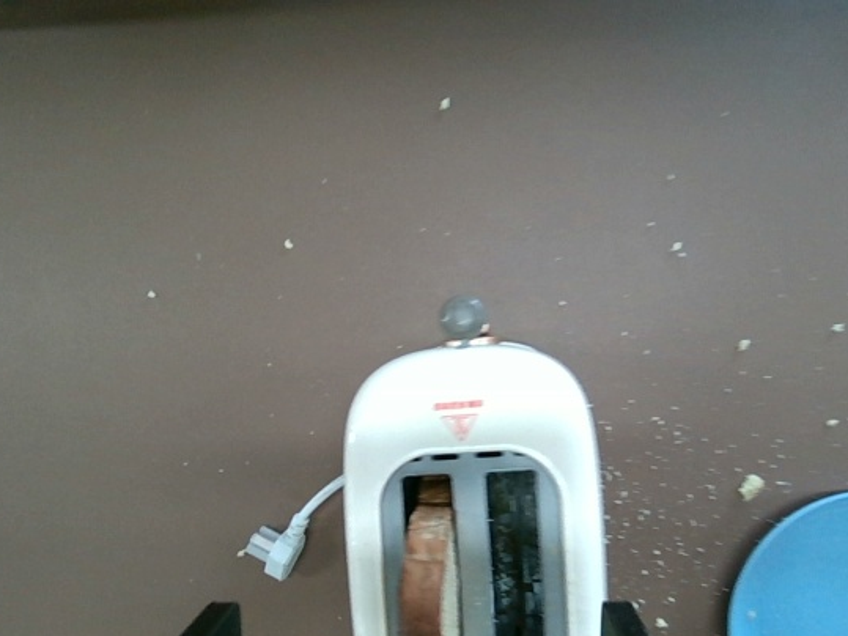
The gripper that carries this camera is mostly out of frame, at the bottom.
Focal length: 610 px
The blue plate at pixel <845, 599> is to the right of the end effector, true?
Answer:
yes
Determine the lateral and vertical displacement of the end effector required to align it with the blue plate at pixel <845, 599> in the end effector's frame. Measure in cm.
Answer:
29.1 cm to the right, 11.9 cm down.
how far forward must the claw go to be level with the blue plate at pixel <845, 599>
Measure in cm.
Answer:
Approximately 27.0 cm.
